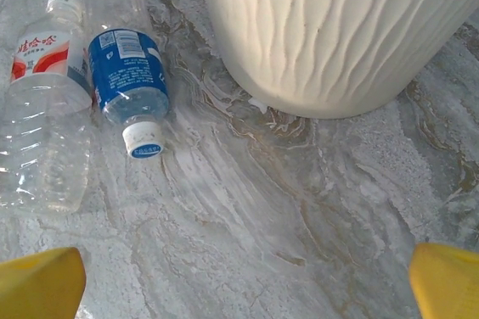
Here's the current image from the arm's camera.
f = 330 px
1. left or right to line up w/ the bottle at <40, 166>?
Left
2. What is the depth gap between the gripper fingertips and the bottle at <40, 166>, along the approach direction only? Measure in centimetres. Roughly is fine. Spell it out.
Fifteen centimetres
